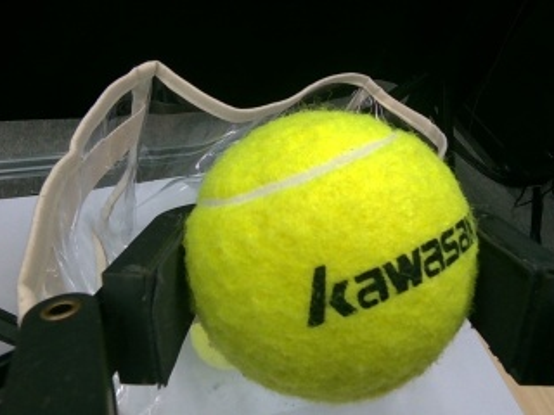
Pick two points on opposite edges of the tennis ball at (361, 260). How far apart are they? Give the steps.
True size ≈ 6.2 cm
Edge pixels: (186, 235), (474, 276)
Size in the image = √((474 - 186)² + (276 - 235)²) = 291 px
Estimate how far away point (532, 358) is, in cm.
7.2
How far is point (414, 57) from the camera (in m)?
1.411
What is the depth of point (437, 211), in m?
0.073
